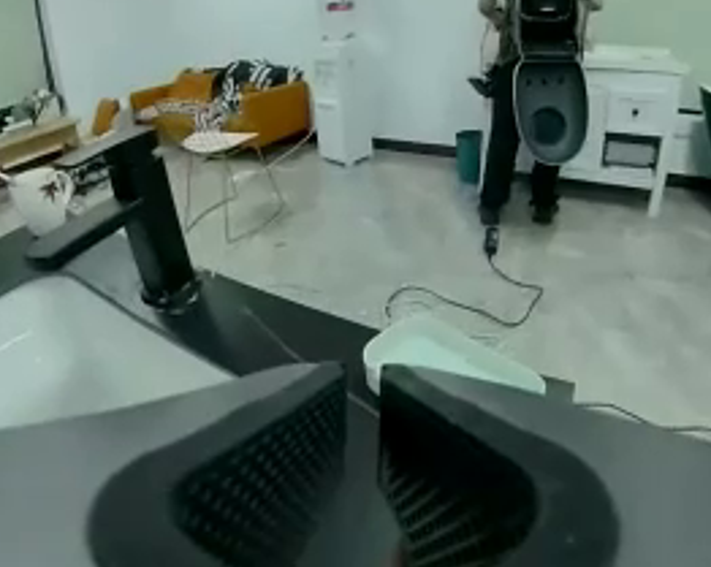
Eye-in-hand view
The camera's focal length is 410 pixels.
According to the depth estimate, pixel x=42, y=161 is 3.0 metres from the camera.
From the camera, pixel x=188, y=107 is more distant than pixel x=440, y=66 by 0.7 metres.
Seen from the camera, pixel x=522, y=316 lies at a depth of 1.4 metres.
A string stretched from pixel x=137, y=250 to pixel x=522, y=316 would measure 1.3 metres.
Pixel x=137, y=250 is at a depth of 0.4 metres.
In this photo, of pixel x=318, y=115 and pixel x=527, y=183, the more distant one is pixel x=318, y=115.
